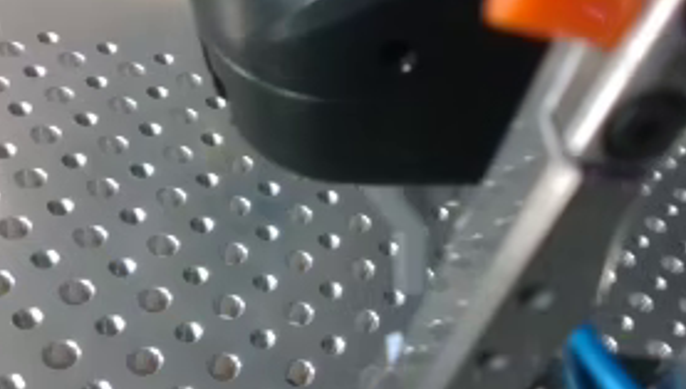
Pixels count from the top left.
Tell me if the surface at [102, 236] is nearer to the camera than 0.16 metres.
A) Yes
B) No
B) No
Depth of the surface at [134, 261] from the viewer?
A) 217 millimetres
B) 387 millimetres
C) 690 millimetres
A) 217 millimetres
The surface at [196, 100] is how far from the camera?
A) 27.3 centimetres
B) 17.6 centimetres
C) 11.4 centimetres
A) 27.3 centimetres
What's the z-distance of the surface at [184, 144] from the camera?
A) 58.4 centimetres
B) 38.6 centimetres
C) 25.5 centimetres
C) 25.5 centimetres
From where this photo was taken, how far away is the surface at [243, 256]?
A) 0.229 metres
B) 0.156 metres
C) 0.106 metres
A) 0.229 metres
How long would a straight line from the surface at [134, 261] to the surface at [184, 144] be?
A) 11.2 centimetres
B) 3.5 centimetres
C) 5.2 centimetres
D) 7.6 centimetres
C) 5.2 centimetres
